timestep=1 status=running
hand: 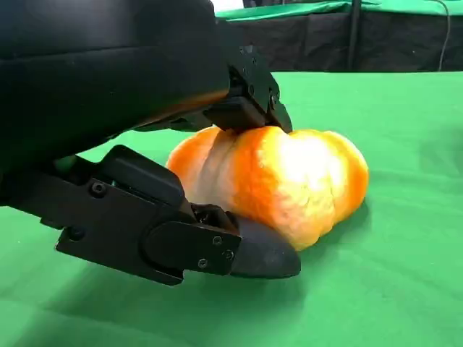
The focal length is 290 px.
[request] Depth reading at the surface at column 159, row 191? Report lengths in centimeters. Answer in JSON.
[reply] {"estimate_cm": 8.4}
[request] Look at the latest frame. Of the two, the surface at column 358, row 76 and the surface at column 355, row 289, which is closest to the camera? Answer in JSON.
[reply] {"estimate": "surface at column 355, row 289"}
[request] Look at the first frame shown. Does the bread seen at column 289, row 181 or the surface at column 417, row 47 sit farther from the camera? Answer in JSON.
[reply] {"estimate": "surface at column 417, row 47"}
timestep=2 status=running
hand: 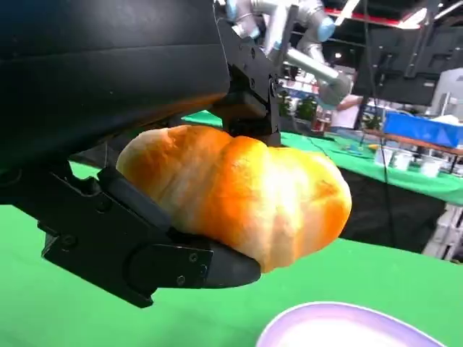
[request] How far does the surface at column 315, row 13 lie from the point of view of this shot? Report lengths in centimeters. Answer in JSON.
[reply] {"estimate_cm": 156.3}
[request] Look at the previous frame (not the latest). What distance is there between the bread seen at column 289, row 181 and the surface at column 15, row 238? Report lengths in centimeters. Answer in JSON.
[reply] {"estimate_cm": 16.6}
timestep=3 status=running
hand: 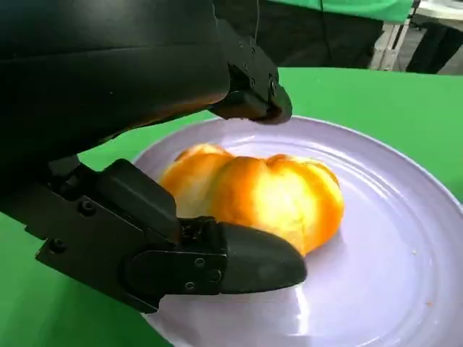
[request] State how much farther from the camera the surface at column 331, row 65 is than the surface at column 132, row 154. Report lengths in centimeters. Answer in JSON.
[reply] {"estimate_cm": 64.9}
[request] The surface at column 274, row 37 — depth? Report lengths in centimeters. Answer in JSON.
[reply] {"estimate_cm": 83.1}
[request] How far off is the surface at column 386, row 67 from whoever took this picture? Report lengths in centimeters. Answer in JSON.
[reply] {"estimate_cm": 89.1}
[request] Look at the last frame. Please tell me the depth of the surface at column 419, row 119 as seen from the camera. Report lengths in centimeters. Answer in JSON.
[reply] {"estimate_cm": 31.4}
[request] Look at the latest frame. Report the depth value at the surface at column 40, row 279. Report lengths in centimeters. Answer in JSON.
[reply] {"estimate_cm": 13.8}
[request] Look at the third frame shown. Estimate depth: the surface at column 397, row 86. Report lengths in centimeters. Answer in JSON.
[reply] {"estimate_cm": 40.5}
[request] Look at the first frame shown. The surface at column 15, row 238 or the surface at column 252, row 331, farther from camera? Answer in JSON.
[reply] {"estimate": "surface at column 15, row 238"}
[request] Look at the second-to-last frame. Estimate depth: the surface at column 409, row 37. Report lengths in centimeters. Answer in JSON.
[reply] {"estimate_cm": 220.0}
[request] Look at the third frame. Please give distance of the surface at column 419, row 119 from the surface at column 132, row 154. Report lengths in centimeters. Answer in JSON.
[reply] {"estimate_cm": 30.3}
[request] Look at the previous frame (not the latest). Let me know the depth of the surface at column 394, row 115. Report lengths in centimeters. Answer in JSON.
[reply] {"estimate_cm": 96.6}
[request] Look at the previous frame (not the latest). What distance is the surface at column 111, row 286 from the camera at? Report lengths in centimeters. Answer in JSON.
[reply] {"estimate_cm": 8.2}
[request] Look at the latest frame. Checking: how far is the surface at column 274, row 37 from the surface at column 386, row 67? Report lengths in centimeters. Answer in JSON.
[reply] {"estimate_cm": 37.1}
